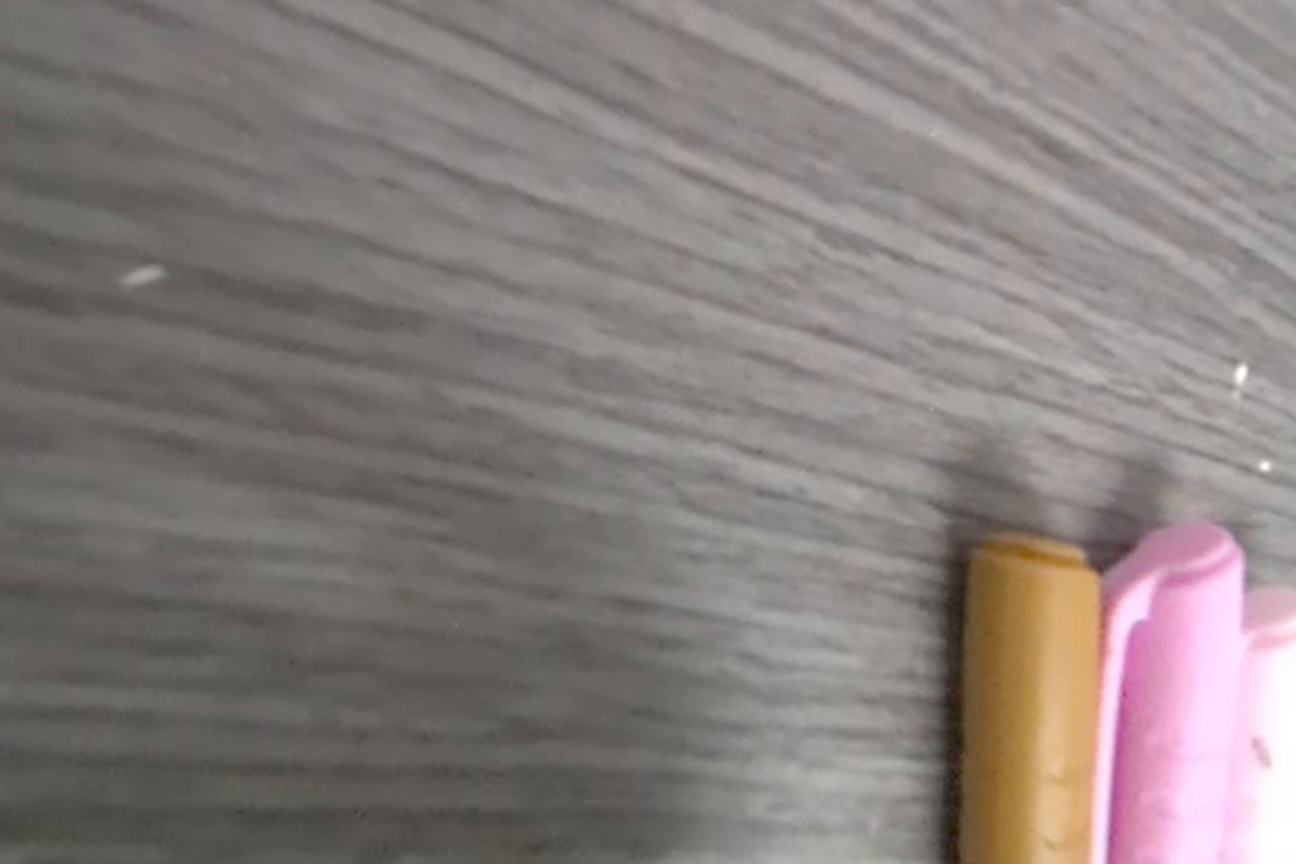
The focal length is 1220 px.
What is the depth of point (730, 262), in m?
0.101
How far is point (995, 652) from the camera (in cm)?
11.5
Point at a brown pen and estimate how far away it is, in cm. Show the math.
Pixel: (1035, 592)
Edges: (958, 844), (1090, 848)
Size in pixels = √((1090 - 958)² + (848 - 844)²) = 132 px
Actual size ≈ 1.3 cm
Depth = focal length × actual size / size in pixels = 1220 × 1.3 / 132 = 12.0 cm
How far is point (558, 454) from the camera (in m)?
0.094
